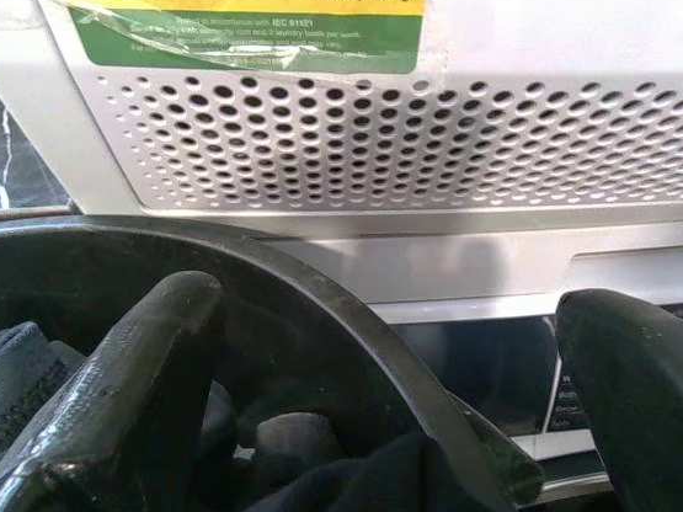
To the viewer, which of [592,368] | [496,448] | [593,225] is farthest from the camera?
[593,225]

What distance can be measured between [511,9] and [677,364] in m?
0.09

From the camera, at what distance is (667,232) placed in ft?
0.75

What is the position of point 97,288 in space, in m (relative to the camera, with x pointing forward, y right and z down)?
(0.196, -0.095, 0.013)

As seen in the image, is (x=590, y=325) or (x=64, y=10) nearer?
(x=590, y=325)

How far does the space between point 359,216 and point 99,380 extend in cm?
14.3

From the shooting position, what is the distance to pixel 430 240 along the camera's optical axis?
0.22 m

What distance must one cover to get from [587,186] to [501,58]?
0.08 m

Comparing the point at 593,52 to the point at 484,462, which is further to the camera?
the point at 593,52

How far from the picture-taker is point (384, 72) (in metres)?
0.13

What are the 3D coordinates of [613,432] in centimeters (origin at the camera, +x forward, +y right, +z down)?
(8.0, 4.4, 2.9)

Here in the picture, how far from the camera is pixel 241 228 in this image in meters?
0.20

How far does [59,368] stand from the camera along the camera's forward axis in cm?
15.3

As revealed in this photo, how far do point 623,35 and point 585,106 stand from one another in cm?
2.6

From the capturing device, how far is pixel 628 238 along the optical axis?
0.23 m

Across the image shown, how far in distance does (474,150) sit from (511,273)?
98 mm

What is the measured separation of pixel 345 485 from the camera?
0.08m

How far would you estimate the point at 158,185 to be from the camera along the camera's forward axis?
6.90 inches

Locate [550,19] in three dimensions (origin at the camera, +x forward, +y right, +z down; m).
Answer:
(0.117, 0.049, -0.056)

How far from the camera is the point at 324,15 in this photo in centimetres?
11.4

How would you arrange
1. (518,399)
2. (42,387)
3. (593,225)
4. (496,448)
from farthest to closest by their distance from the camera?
(518,399) → (593,225) → (42,387) → (496,448)

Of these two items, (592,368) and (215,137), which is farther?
(215,137)

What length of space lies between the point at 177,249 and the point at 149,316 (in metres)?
0.11
